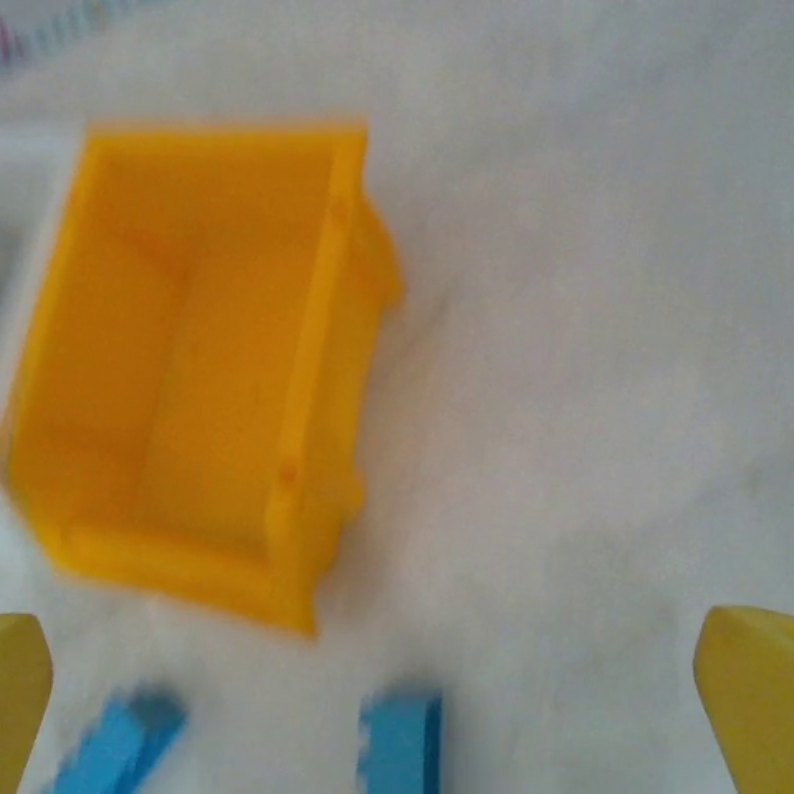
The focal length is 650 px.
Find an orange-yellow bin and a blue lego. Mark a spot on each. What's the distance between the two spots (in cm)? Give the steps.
Orange-yellow bin: at (174, 459), depth ≈ 29.6 cm
Blue lego: at (397, 723), depth ≈ 22.4 cm
Offset across the image ≈ 12.9 cm
Depth offset = 29.6 − 22.4 = 7.2 cm
Distance = √(offset across the image² + depth offset²) = √(12.9² + 7.2²) = 14.8 cm
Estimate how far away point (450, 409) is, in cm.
26.8
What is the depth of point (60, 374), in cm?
24.7
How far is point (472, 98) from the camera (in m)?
0.299
